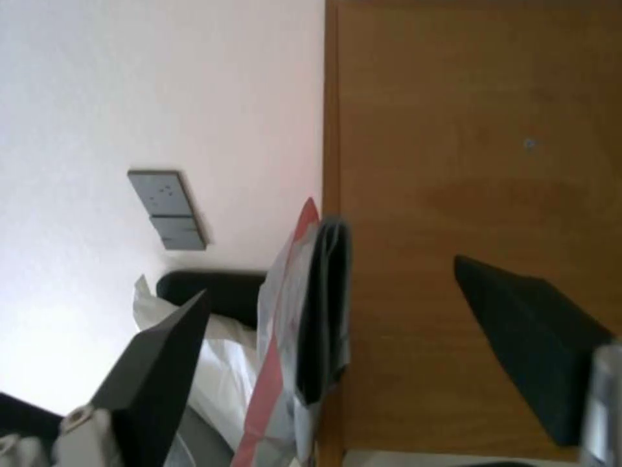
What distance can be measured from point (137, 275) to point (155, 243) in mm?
149

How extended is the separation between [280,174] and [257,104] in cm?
10.8

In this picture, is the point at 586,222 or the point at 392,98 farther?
the point at 392,98

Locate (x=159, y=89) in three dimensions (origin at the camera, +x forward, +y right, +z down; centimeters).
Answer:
(41.7, -20.2, -14.5)

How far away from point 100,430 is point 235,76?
378 mm

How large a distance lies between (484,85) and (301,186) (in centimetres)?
31.0

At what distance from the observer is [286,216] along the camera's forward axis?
1.918 feet

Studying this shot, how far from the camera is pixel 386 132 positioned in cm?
24.5

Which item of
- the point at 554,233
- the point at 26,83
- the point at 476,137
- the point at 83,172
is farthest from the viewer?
the point at 83,172

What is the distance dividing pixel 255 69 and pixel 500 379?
0.352 meters

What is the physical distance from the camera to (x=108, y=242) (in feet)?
2.219

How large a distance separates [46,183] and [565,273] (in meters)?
0.735

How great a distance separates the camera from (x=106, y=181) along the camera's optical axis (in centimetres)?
54.6

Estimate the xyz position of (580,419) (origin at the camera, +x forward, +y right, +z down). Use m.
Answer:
(0.077, 0.067, 0.034)

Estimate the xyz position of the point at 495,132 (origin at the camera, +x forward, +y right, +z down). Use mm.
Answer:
(245, 145, -61)

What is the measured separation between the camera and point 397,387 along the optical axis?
16.7cm

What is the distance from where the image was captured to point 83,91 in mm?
424

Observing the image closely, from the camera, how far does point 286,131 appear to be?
1.488 ft

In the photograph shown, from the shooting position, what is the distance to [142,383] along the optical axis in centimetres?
8.1

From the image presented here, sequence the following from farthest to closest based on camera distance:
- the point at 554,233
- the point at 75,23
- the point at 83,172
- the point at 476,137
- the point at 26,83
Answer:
1. the point at 83,172
2. the point at 26,83
3. the point at 75,23
4. the point at 476,137
5. the point at 554,233

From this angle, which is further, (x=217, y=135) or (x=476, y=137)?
(x=217, y=135)

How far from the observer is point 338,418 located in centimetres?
16.2

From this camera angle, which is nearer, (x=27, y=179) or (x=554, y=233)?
(x=554, y=233)
